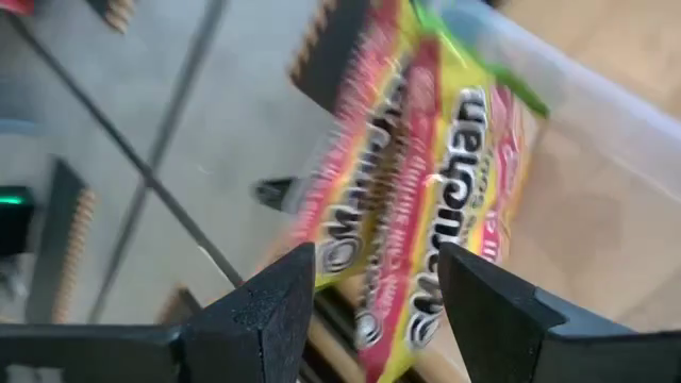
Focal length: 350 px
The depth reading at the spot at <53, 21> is 198 cm.
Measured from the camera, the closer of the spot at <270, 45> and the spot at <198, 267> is the spot at <270, 45>.
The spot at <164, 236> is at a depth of 167 cm.
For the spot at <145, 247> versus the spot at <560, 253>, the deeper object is the spot at <145, 247>.
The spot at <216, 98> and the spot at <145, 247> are 89 cm apart.
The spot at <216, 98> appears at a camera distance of 143 cm.
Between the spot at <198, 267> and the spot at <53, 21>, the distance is 174 cm.
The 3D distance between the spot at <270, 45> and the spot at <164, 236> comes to 105 cm.
